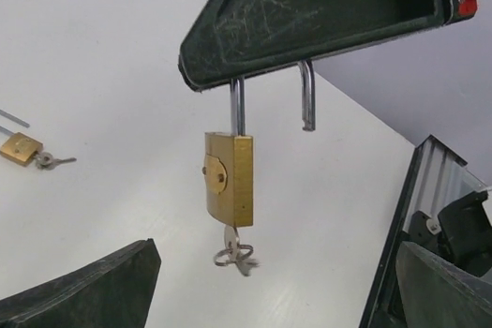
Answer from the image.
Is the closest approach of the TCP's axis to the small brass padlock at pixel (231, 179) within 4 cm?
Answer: yep
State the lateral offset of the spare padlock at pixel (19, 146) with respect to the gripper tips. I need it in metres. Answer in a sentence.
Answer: Compared with the fingertips, the spare padlock at pixel (19, 146) sits off to the side by 0.268 m to the left.
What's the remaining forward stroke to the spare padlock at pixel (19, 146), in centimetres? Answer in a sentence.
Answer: For the fingertips to be even with the spare padlock at pixel (19, 146), the arm must advance 21.1 cm.
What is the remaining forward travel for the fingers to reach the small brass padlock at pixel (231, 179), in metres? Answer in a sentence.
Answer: The remaining forward travel before the fingers are even with the small brass padlock at pixel (231, 179) is 0.011 m.
